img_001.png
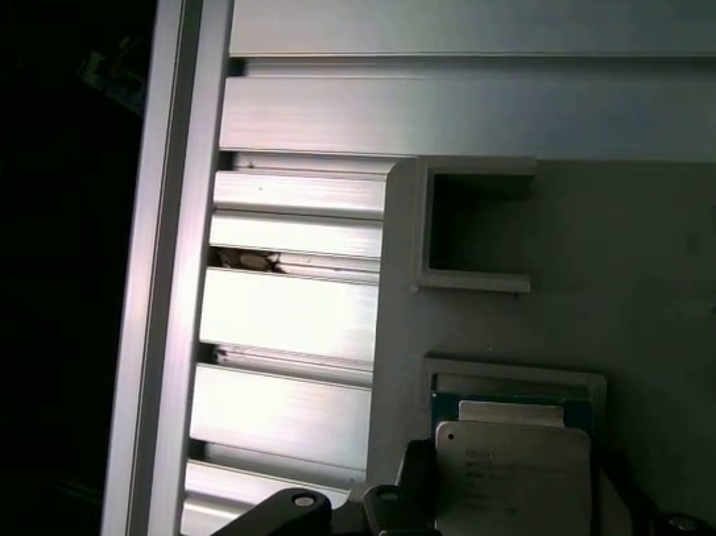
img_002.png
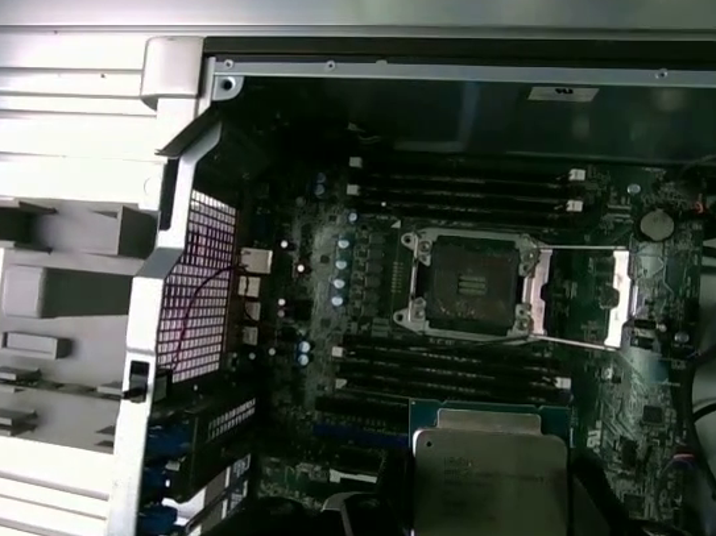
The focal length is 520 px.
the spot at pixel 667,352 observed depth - 33cm
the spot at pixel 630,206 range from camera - 34cm
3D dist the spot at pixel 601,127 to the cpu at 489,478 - 22cm
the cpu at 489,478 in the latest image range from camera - 14cm
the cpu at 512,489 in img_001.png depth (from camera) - 12cm
